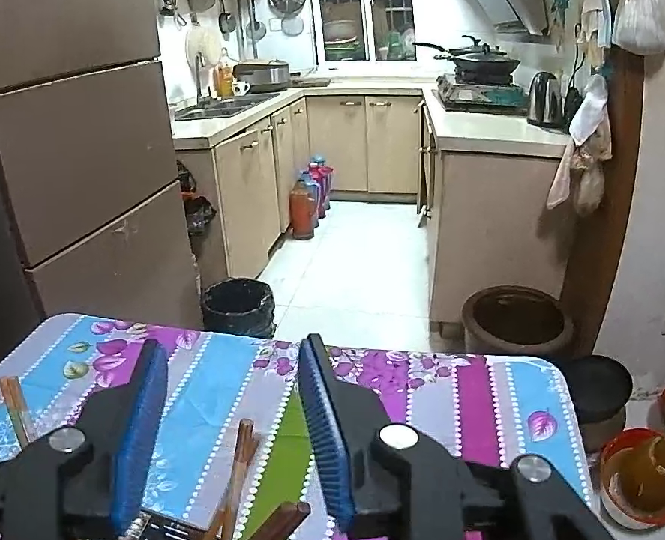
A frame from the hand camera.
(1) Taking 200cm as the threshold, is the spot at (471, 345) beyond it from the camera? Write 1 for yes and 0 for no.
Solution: 0
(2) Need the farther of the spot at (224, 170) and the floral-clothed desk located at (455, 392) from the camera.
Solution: spot at (224, 170)
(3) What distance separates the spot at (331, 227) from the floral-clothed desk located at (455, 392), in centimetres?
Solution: 230.0
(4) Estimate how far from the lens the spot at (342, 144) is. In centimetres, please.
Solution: 294.0
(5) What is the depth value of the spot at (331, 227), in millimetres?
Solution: 2783
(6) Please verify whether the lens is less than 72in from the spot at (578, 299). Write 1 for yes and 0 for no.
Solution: 1
